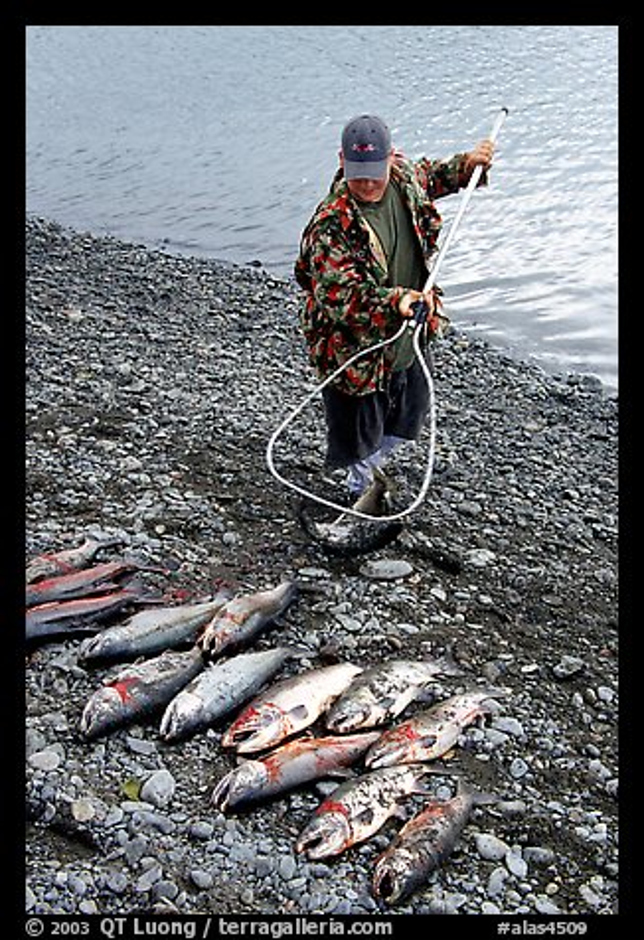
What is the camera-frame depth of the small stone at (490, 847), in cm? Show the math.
Opposite edges: (476, 847), (509, 847)
Actual size parallel to the image plane: about 12.5 cm
Size in pixels = 509 - 476 = 33 px
Focal length: about 1130 px
Distance = focal length * actual size / size in pixels = 1130 * 12.5 / 33 = 428.0 cm
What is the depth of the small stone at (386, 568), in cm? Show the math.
Opposite edges: (359, 570), (413, 569)
Actual size parallel to the image plane: about 28.2 cm
Size in pixels = sqrt((413 - 359)^2 + (570 - 569)^2) = 54 px
Distance = focal length * actual size / size in pixels = 1130 * 28.2 / 54 = 590.1 cm
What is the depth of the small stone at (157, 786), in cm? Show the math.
Opposite edges: (167, 769), (151, 804)
Actual size parallel to the image plane: about 14.6 cm
Size in pixels = sqrt((167 - 151)^2 + (804 - 769)^2) = 38 px
Distance = focal length * actual size / size in pixels = 1130 * 14.6 / 38 = 434.2 cm
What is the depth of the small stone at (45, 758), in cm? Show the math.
Opposite edges: (28, 759), (61, 759)
Actual size parallel to the image plane: about 13.3 cm
Size in pixels = 61 - 28 = 33 px
Distance = focal length * actual size / size in pixels = 1130 * 13.3 / 33 = 455.4 cm
